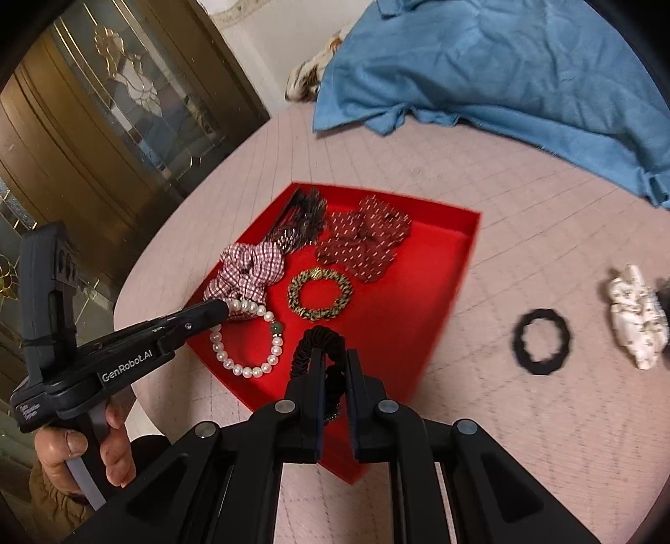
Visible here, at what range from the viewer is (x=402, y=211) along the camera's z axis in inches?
9.26

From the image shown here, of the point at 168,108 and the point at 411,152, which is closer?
the point at 411,152

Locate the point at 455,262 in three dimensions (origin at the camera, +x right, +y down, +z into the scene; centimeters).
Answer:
(11.3, -2.5, 21.4)

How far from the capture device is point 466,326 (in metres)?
0.184

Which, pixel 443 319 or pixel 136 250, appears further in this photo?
pixel 136 250

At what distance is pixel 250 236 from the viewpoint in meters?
0.292

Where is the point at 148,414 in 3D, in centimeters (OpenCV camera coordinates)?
(-23.6, 16.2, 24.2)

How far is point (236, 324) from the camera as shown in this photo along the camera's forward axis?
0.824 ft

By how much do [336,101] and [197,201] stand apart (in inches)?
15.38

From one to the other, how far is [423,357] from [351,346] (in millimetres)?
58

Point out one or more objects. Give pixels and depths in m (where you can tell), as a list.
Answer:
- gold-and-black bracelet (320, 299)
- red tray (418, 268): 0.223 m
- plain black hair ring (542, 341)
- black braided hair tie (320, 334)
- pearl bracelet (247, 339)
- white patterned scrunchie (634, 318)

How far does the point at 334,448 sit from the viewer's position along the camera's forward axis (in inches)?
6.36

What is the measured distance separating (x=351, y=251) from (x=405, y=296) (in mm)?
62

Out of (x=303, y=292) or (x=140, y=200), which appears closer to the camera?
(x=303, y=292)

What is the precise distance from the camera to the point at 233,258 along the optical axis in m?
0.254

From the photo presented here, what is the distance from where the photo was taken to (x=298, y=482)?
0.155 meters

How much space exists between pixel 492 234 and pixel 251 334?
259 millimetres

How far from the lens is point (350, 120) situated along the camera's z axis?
1.361 feet
